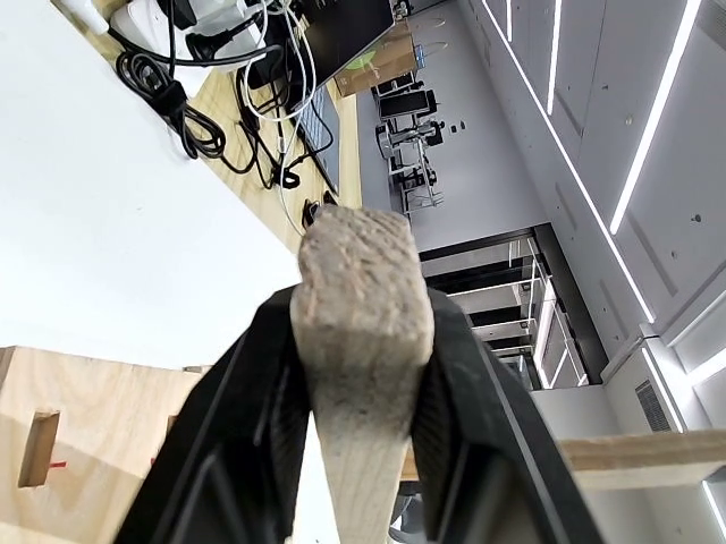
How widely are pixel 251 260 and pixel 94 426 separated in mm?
264

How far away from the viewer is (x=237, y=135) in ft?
1.616

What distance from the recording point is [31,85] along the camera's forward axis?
234 mm

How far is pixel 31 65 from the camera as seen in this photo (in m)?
0.237

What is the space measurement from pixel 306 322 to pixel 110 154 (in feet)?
1.048

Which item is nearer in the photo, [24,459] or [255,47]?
[24,459]

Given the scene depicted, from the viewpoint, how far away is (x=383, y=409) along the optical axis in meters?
0.073

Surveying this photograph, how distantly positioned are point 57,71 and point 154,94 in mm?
86

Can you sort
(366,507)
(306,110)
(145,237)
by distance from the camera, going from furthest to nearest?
(306,110) > (145,237) > (366,507)

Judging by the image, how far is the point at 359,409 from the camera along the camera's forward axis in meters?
0.074

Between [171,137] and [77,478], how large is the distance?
30.9cm

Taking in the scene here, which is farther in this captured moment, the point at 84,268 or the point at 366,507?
the point at 84,268

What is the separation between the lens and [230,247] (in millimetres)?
407

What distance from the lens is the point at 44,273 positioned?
0.728 feet

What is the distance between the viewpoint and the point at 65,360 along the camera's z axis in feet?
0.653

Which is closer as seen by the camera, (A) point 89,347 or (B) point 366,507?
(B) point 366,507

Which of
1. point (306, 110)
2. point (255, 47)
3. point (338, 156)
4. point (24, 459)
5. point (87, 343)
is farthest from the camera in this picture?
point (338, 156)

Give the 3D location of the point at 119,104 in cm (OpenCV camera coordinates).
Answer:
(-21.3, -15.6, 30.4)

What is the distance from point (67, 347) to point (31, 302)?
35 mm

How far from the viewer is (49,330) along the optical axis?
21.7cm

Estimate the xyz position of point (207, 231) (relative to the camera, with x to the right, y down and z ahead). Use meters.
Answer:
(-0.167, -0.054, 0.376)

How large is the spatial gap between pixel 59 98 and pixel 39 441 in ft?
0.787

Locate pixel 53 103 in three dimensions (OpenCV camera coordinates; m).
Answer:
(-0.225, -0.130, 0.249)
